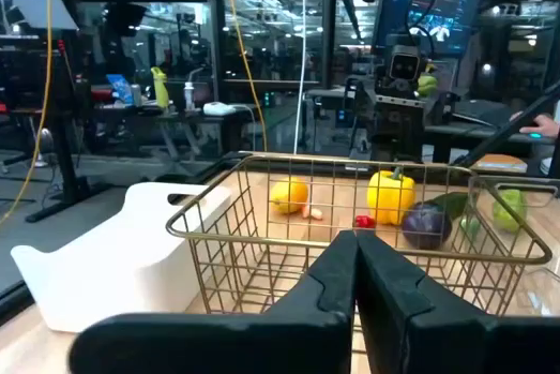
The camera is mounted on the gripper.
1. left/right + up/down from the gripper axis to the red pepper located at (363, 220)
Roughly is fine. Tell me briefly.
It's 2 inches to the right and 7 inches down.
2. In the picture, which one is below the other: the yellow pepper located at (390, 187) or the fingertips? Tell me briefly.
In the picture, the fingertips are below the yellow pepper located at (390, 187).
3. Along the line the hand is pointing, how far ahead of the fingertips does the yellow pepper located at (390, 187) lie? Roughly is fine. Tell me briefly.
Approx. 15 inches.
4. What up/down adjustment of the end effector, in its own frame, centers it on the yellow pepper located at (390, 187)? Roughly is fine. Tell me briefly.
You'd move 5 inches down.
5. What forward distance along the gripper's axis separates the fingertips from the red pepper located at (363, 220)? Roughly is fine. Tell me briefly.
Close to 15 inches.
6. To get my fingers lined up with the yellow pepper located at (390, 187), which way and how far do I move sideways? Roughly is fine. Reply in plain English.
For the yellow pepper located at (390, 187): 3 inches to the right.
